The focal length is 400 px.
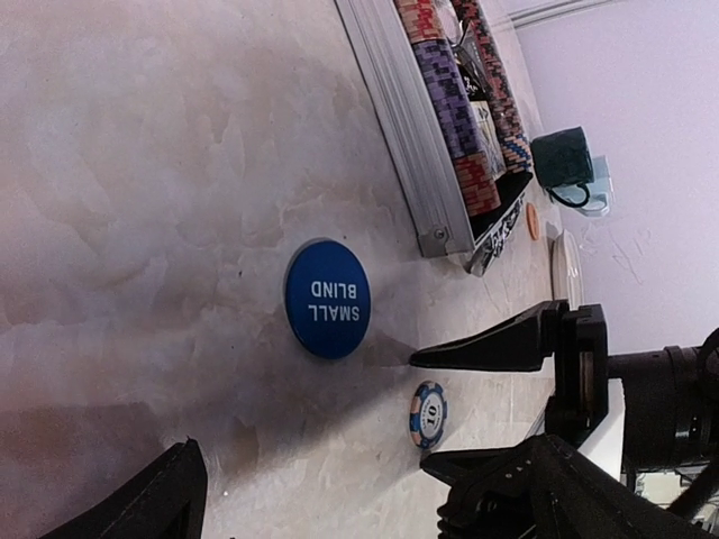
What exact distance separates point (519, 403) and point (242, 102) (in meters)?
0.371

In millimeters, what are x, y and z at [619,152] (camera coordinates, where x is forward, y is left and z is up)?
(662, -524, 239)

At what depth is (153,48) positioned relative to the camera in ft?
0.354

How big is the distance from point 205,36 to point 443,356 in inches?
7.03

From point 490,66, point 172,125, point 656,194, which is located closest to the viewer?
point 172,125

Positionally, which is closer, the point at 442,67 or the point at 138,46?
the point at 138,46

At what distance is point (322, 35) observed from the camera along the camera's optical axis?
0.596 ft

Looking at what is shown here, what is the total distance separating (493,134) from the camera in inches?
12.05

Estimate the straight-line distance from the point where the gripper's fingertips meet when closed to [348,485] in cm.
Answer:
8.2

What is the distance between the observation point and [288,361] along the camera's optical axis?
14.4 cm

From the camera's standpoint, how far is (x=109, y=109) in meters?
0.096

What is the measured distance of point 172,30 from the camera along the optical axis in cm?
11.4

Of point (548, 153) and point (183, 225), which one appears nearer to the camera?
point (183, 225)

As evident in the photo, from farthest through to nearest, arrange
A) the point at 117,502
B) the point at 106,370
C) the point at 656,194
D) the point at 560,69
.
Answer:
1. the point at 560,69
2. the point at 656,194
3. the point at 106,370
4. the point at 117,502

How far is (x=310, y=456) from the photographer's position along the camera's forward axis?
14.6cm

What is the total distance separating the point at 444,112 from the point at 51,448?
224mm

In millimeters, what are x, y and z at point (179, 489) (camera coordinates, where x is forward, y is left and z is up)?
(79, 44, -53)

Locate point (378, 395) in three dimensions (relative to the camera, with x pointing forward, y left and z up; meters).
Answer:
(0.185, -0.008, -0.060)

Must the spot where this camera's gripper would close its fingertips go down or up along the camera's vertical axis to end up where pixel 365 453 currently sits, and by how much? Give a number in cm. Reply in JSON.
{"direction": "down", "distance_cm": 3.5}

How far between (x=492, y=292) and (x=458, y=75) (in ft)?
0.608

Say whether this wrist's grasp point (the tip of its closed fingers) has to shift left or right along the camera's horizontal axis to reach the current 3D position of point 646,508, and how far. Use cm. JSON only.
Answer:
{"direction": "right", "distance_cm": 5.3}

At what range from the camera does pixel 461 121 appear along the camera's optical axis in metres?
0.206

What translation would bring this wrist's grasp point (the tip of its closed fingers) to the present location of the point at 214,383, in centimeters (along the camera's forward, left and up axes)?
(2.4, 4.8, 1.4)

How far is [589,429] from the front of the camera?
136 millimetres

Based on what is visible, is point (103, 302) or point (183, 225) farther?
point (183, 225)

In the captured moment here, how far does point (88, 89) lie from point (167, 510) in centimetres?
11.7

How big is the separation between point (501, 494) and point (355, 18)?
228 millimetres
